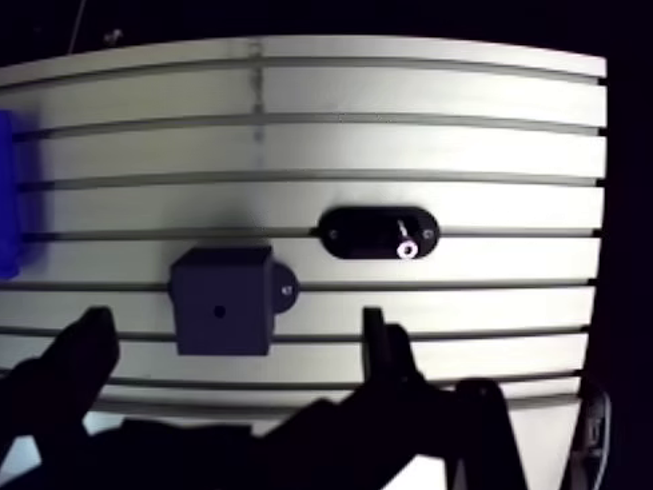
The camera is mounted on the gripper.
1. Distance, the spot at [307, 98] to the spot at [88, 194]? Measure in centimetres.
Estimated: 22.1cm.
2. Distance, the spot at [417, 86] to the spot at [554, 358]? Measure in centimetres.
Estimated: 30.2cm.
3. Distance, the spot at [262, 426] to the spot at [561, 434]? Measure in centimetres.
Estimated: 31.8cm.
